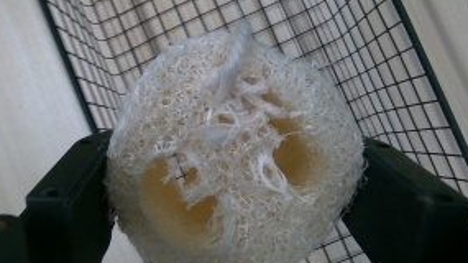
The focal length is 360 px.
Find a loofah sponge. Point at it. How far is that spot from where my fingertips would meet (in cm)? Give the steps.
Where the fingertips would meet: at (221, 155), depth ≈ 11.2 cm
Loofah sponge: at (235, 153), depth ≈ 6.9 cm
Ahead = object depth − fingertip depth = 6.9 − 11.2 = -4.3 cm
Right of the fingertips ≈ -0.1 cm
Down from the fingertips ≈ -0.4 cm
Distance = √(ahead² + right² + down²) = √((-4.3)² + (-0.1)² + (-0.4)²) = 4.3 cm
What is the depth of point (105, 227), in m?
0.086
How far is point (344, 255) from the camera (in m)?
0.229
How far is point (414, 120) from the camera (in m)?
0.226
